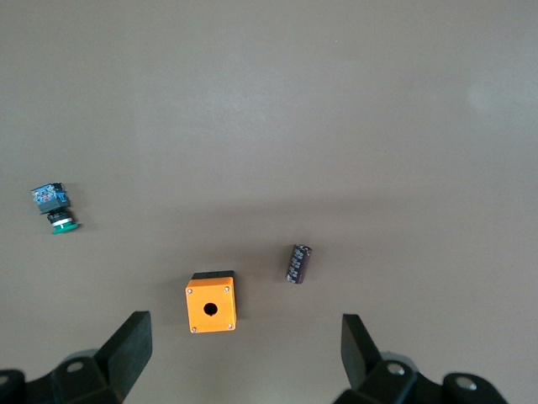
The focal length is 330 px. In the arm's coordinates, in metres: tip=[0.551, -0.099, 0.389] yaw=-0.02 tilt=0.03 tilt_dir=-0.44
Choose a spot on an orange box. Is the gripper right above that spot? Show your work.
Orange box: pixel (210, 292)
Spot straight below the gripper: (255, 208)
Error right in the image ≈ -0.072 m
Error up in the image ≈ -0.122 m
Image right, in the arm's axes = (cos(yaw), sin(yaw)) = (cos(-0.02), sin(-0.02)) = (1.000, -0.020)
Image up, in the arm's axes = (-sin(yaw), cos(yaw)) = (0.020, 1.000)
Move = error right × image right + error up × image up = -0.072 × (1.000, -0.020) + (-0.122) × (0.020, 1.000) = (-0.074, -0.121) m
New position = tip + move = (0.551, -0.099) + (-0.074, -0.121) = (0.477, -0.220) m
Length of the move = √((-0.074)² + (-0.121)²) = 0.142 m
Lined up (within 0.02 m)? 0.142 ≥ 0.02, so no
